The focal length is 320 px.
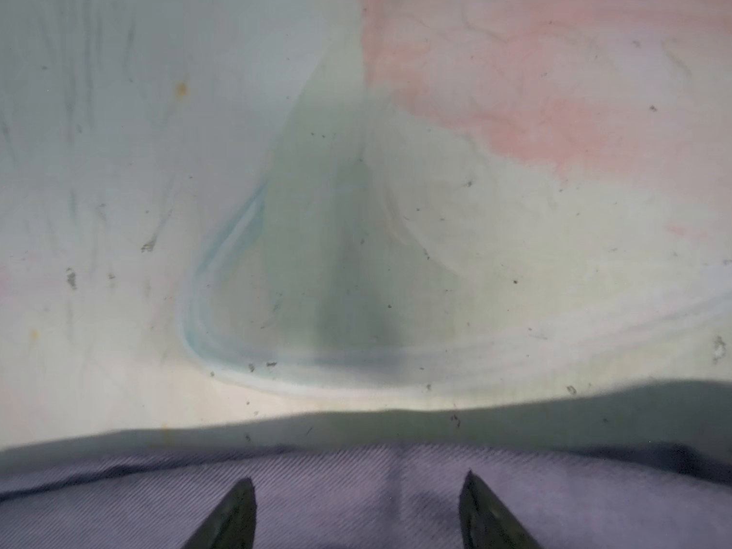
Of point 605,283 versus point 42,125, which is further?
point 42,125

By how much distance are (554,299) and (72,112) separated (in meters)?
0.202

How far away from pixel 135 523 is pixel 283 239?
13.7 cm

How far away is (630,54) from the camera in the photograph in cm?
11.1

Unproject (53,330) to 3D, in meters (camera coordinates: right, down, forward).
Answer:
(-0.141, 0.024, 0.141)

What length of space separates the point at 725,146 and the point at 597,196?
39 mm

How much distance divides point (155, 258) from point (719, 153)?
0.670ft

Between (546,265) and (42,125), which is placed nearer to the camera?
(546,265)

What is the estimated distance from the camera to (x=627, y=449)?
0.378ft

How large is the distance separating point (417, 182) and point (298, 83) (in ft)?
0.183

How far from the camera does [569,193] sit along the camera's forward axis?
115mm

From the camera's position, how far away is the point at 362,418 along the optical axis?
0.126 m

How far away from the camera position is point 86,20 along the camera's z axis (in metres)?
0.132

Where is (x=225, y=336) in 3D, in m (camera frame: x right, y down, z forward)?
(-0.058, 0.024, 0.131)

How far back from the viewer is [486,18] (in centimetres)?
11.6

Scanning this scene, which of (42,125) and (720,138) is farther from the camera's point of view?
(42,125)

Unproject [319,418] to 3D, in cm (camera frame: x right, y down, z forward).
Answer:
(-1.9, 5.5, 12.8)

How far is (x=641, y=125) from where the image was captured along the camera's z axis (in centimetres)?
11.2

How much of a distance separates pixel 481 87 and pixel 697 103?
66 mm

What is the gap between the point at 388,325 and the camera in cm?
12.3

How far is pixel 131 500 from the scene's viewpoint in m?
0.136
